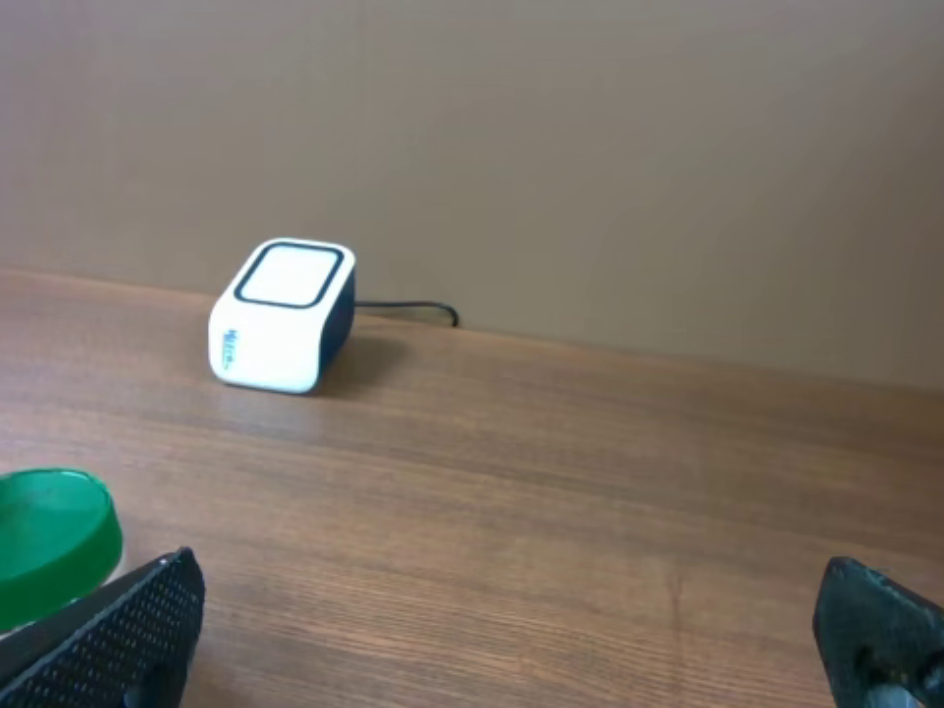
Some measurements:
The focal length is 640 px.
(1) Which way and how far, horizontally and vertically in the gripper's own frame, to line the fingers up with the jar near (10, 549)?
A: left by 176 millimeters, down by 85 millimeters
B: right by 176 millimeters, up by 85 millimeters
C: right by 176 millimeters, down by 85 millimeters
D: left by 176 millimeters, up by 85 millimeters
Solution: A: left by 176 millimeters, down by 85 millimeters
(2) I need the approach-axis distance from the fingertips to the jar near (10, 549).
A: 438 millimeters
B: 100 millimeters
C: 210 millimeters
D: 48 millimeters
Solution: B: 100 millimeters
